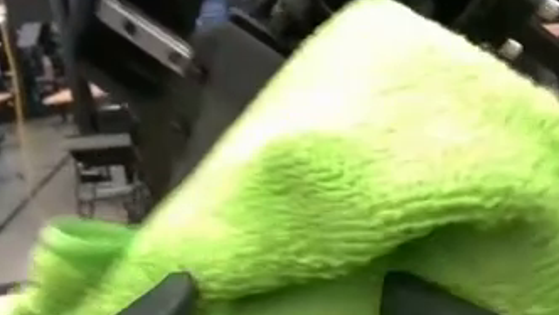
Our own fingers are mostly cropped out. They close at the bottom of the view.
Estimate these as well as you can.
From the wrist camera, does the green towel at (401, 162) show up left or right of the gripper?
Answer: Right.
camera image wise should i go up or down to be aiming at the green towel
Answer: Up.
